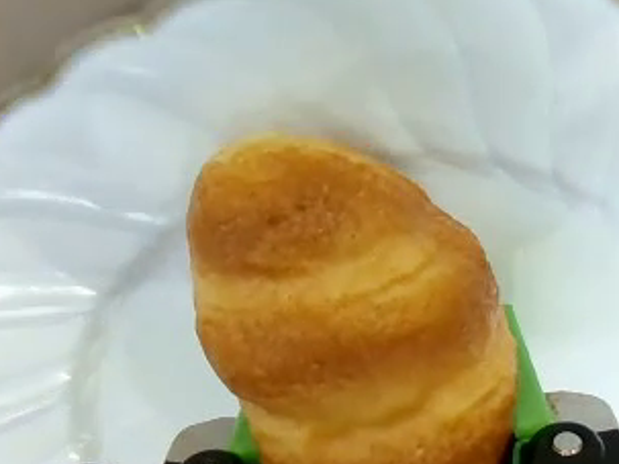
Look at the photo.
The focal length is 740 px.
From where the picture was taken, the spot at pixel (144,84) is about 4.7 in away.
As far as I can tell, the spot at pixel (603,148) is 5.1 in from the camera.
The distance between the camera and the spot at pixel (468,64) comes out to 4.7 in.
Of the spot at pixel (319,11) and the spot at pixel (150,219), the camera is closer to the spot at pixel (319,11).
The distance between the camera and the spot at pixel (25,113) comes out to 4.7 in.
